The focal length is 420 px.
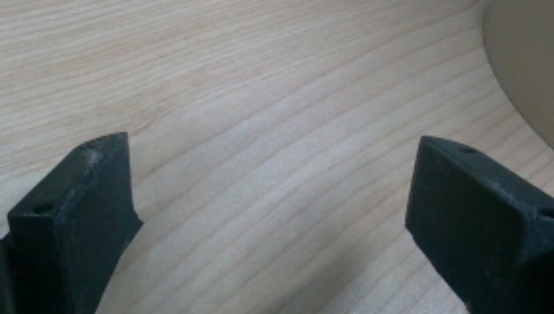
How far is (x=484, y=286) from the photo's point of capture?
0.256ft

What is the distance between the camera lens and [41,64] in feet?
0.414

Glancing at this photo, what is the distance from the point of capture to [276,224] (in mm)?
118

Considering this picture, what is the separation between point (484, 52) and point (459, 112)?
0.127ft

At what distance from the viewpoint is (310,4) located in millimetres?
170

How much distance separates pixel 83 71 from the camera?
0.128 metres

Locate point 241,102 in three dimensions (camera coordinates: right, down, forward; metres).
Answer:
(-0.012, -0.018, 0.137)

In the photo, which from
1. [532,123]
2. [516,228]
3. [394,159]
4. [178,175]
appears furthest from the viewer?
[532,123]

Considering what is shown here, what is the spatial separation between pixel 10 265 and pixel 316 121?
101mm

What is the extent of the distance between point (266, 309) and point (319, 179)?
0.042 meters

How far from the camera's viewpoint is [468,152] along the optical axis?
0.294ft

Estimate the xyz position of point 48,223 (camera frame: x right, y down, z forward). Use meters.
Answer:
(-0.034, 0.010, 0.058)

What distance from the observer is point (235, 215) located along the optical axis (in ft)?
0.384

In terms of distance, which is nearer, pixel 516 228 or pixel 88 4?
pixel 516 228

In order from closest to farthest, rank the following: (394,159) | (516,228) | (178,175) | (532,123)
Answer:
(516,228)
(178,175)
(394,159)
(532,123)

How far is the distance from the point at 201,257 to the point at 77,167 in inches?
1.85

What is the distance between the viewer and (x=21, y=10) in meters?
0.135

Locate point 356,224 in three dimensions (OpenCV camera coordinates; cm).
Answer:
(2.3, 2.0, 12.4)

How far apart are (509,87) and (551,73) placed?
0.016 m

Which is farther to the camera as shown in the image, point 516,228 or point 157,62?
point 157,62

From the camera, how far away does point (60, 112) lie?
0.120m

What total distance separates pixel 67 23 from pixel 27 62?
0.021 meters

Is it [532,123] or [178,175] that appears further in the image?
[532,123]
